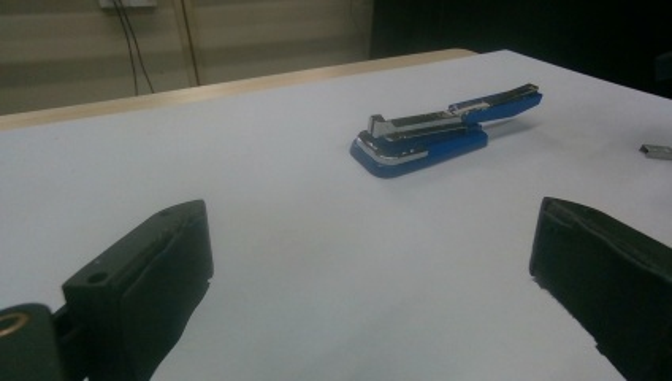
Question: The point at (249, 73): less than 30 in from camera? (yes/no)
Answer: No.

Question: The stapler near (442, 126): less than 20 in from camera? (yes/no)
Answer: Yes.

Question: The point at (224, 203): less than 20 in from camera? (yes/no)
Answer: Yes.

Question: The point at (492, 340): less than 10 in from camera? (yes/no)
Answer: Yes.

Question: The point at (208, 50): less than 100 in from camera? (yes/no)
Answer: Yes.

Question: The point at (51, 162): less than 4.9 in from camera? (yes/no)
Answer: No.

